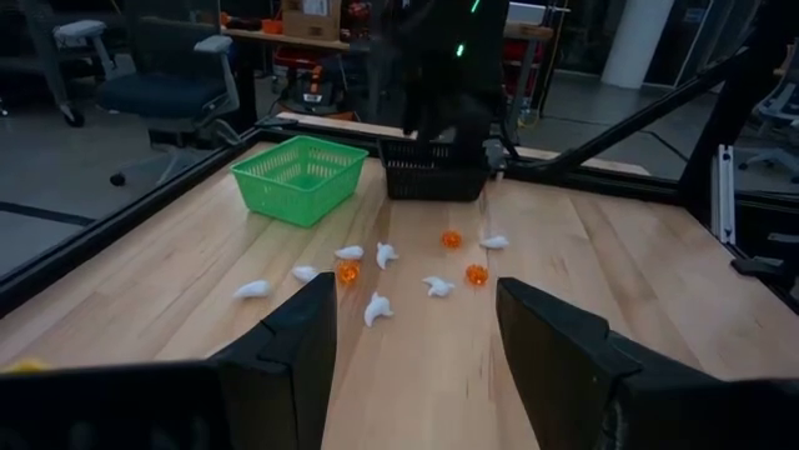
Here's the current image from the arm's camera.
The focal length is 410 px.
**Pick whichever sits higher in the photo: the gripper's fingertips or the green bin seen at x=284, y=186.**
the green bin seen at x=284, y=186

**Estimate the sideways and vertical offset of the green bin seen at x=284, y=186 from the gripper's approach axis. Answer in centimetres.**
left 14.2 centimetres and down 5.3 centimetres

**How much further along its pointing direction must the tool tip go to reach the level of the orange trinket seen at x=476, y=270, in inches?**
11.6 inches

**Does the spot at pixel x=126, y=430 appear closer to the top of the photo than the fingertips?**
no

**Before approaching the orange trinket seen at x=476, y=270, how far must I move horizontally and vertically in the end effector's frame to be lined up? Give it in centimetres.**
right 6.8 centimetres and down 13.4 centimetres

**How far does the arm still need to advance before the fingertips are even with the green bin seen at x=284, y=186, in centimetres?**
33.8 centimetres

